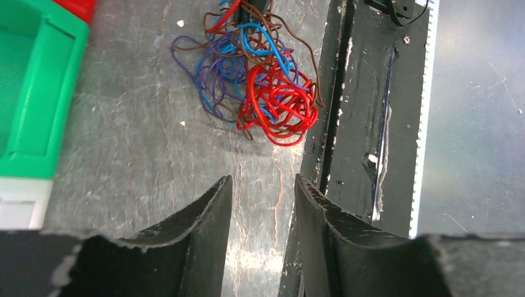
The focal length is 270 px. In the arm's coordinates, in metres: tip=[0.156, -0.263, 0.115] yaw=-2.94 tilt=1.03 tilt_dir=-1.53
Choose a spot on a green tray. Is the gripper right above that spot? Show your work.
Green tray: pixel (43, 32)
Where the gripper would land: (233, 184)
Gap right in the picture ~ -0.140 m
Gap up in the picture ~ 0.103 m
Picture right, in the arm's axes = (cos(yaw), sin(yaw)) = (cos(-2.94), sin(-2.94)) = (-0.980, -0.200)
Picture up, in the arm's axes = (-sin(yaw), cos(yaw)) = (0.200, -0.980)
Move = gap right * picture right + gap up * picture up = -0.140 * (-0.980, -0.200) + 0.103 * (0.200, -0.980) = (0.158, -0.073) m
Goal = tip + move = (0.156, -0.263) + (0.158, -0.073) = (0.314, -0.336) m
Distance to move = sqrt(0.158**2 + (-0.073)**2) = 0.174 m
Lined up (within 0.02 m)? 0.174 >= 0.02, so no
